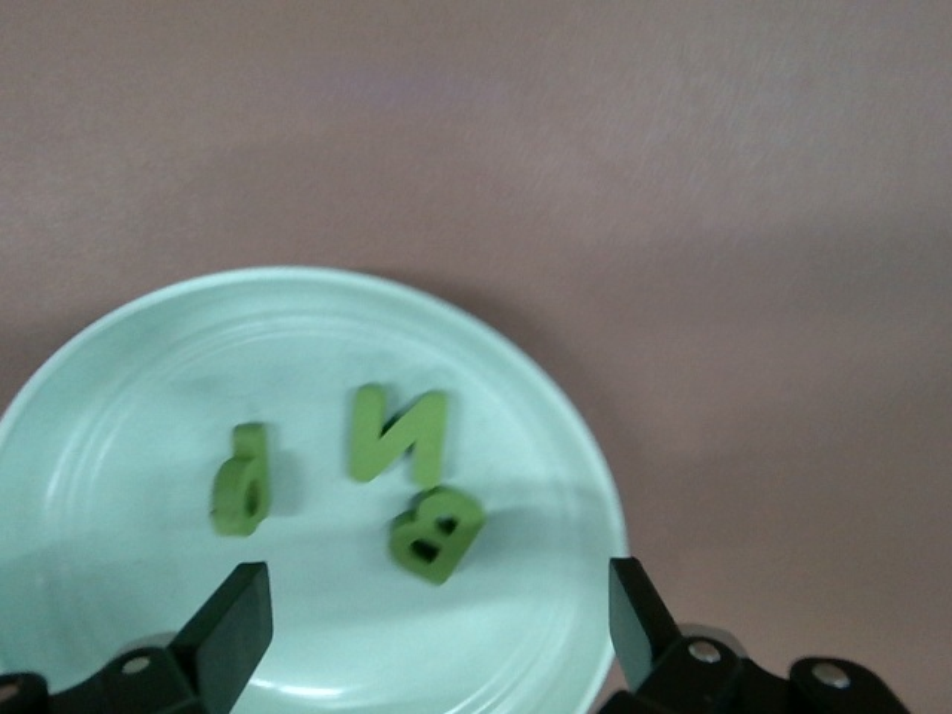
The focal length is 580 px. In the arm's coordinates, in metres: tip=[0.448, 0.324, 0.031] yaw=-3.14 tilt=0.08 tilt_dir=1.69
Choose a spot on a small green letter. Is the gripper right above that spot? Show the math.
Small green letter: pixel (432, 536)
Spot straight below the gripper: (444, 526)
Error right in the image ≈ -0.004 m
Error up in the image ≈ -0.003 m
Image right, in the arm's axes = (cos(yaw), sin(yaw)) = (cos(-3.14), sin(-3.14)) = (-1.000, -0.002)
Image up, in the arm's axes = (-sin(yaw), cos(yaw)) = (0.002, -1.000)
Move = error right × image right + error up × image up = -0.004 × (-1.000, -0.002) + (-0.003) × (0.002, -1.000) = (0.004, 0.003) m
New position = tip + move = (0.448, 0.324) + (0.004, 0.003) = (0.452, 0.327) m
Distance to move = √(0.004² + 0.003²) = 0.005 m
Lined up (within 0.02 m)? 0.005 < 0.02, so yes
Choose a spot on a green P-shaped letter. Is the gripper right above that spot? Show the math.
Green P-shaped letter: pixel (243, 490)
Spot straight below the gripper: (444, 526)
Error right in the image ≈ -0.060 m
Error up in the image ≈ 0.019 m
Image right, in the arm's axes = (cos(yaw), sin(yaw)) = (cos(-3.14), sin(-3.14)) = (-1.000, -0.002)
Image up, in the arm's axes = (-sin(yaw), cos(yaw)) = (0.002, -1.000)
Move = error right × image right + error up × image up = -0.060 × (-1.000, -0.002) + 0.019 × (0.002, -1.000) = (0.060, -0.019) m
New position = tip + move = (0.448, 0.324) + (0.060, -0.019) = (0.508, 0.305) m
Distance to move = √(0.060² + (-0.019)²) = 0.063 m
Lined up (within 0.02 m)? 0.063 ≥ 0.02, so no
